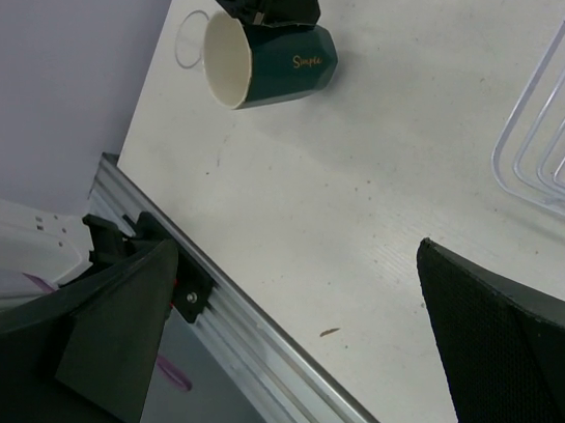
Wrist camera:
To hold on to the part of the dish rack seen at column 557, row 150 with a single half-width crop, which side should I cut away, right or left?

left

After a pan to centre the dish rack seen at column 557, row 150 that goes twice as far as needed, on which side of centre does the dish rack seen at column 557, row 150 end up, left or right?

left

